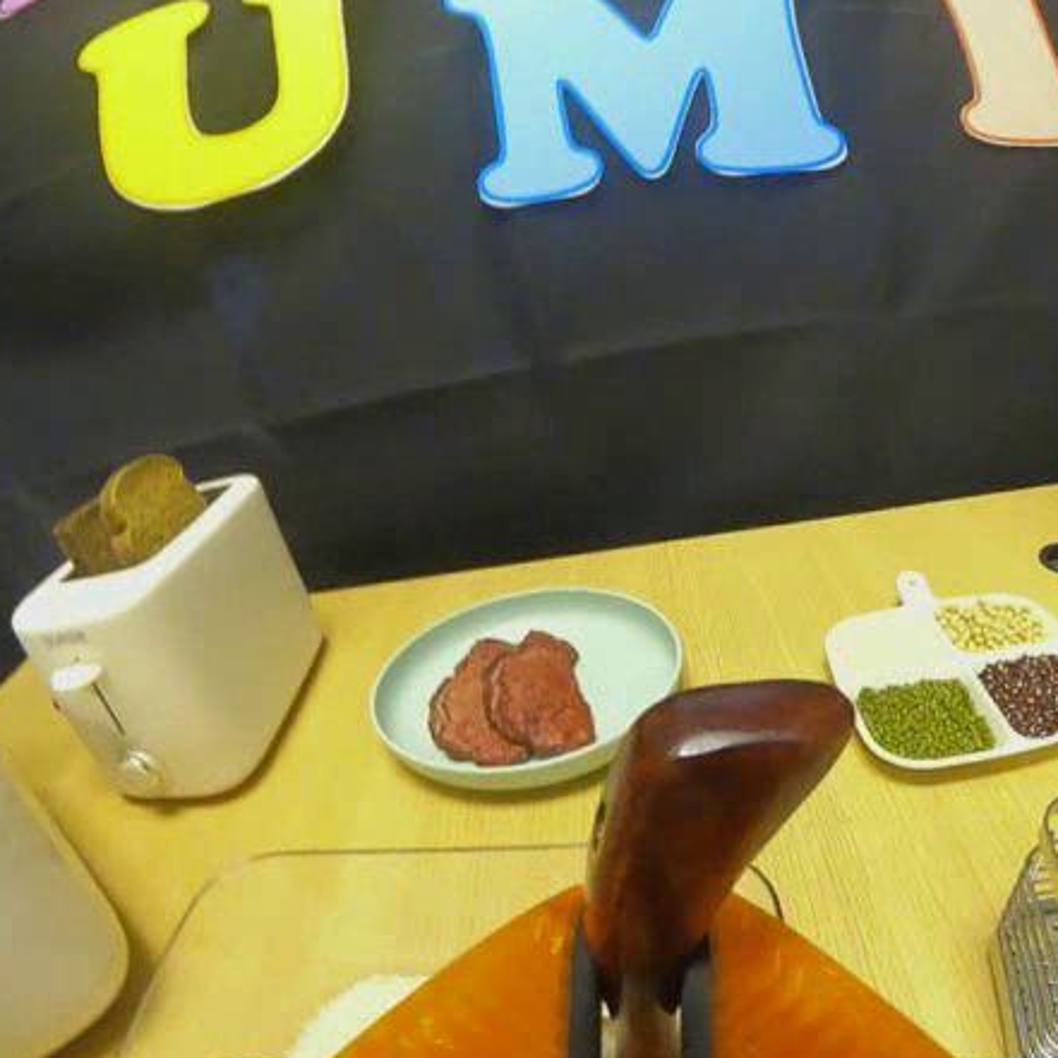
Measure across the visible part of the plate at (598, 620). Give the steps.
Physical span ~ 21.3 cm
Opposite edges: (373, 711), (682, 667)
Span in the image = sqrt((682 - 373)**2 + (711 - 667)**2) = 312 px
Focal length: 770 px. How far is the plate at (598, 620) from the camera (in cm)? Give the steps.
Distance from the camera = focal length * physical span / span in the image = 770 * 21.3 / 312 = 52.6 cm
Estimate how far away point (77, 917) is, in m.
0.258
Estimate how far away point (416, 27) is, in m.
0.571
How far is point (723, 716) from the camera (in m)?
0.084
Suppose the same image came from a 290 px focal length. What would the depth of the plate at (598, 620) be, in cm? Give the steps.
Distance from the camera = focal length * physical span / span in the image = 290 * 21.3 / 312 = 19.8 cm
